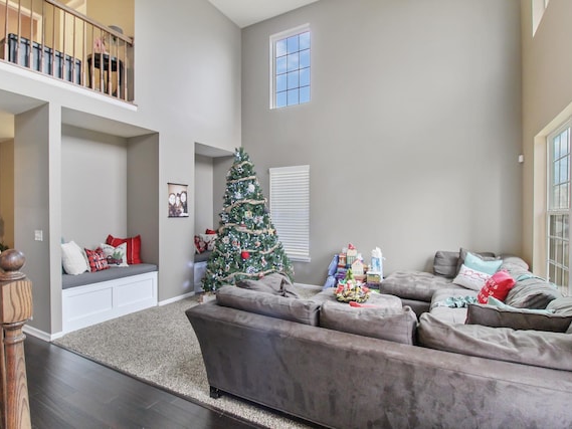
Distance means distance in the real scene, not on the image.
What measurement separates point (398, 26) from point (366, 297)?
4353 mm

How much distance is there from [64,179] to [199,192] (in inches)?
95.8

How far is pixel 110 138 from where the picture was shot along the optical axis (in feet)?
15.9

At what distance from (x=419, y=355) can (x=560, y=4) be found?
3388 mm

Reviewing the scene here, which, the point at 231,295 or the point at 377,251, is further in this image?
the point at 377,251

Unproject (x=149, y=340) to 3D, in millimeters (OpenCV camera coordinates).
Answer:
(-1529, 1404, 3458)

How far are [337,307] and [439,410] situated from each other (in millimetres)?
741

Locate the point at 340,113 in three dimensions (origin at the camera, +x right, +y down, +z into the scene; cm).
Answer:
(95, -178, 549)

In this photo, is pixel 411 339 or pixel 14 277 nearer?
pixel 14 277

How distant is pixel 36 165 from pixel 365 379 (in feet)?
13.5

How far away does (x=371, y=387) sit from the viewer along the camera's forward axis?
5.76 feet

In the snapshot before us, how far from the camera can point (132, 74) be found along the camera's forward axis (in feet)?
14.2

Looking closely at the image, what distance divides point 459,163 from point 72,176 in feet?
18.6

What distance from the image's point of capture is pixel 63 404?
7.54 ft

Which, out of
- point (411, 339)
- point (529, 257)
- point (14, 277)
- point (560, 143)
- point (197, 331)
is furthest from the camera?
point (529, 257)

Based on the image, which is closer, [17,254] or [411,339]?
[17,254]

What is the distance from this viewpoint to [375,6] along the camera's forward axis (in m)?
5.20

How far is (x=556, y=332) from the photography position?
1.74 metres

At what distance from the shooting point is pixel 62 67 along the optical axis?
12.2ft

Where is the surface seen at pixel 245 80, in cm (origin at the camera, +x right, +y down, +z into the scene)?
(-83, -276, 644)

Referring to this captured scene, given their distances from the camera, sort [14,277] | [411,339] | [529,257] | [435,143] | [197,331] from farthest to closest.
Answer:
[435,143], [529,257], [197,331], [411,339], [14,277]

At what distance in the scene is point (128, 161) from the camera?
16.6ft

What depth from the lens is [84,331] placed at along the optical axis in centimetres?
369
